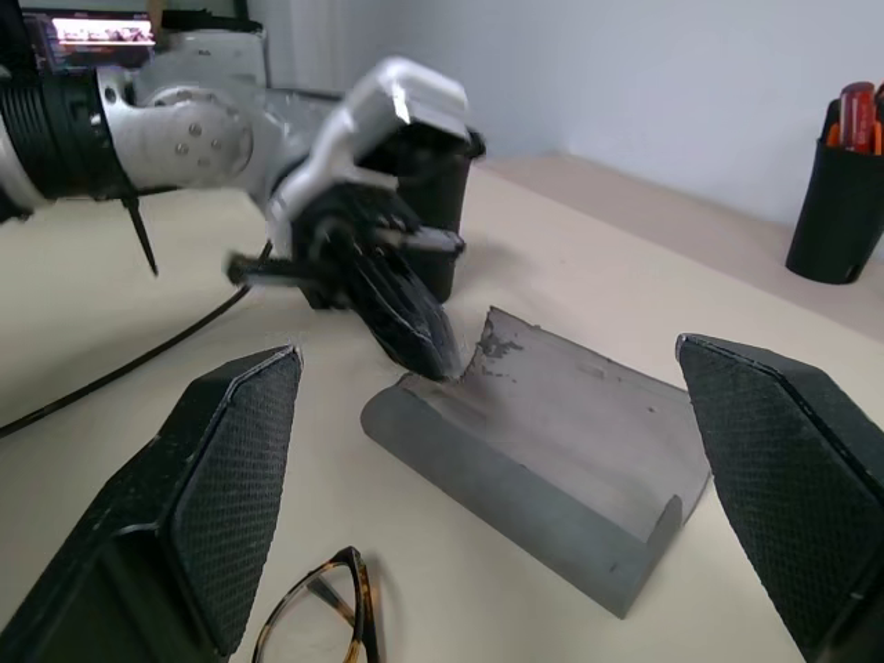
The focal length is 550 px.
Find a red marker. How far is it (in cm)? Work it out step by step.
Position in the image: (858, 97)
Edges: (857, 83), (857, 151)
Size in pixels = 151 − 83 = 68 px
Real size ≈ 5.6 cm
Distance = focal length × real size / size in pixels = 550 × 5.6 / 68 = 45.3 cm
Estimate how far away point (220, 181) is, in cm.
27.9
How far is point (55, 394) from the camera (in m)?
0.321
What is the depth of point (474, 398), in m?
0.321
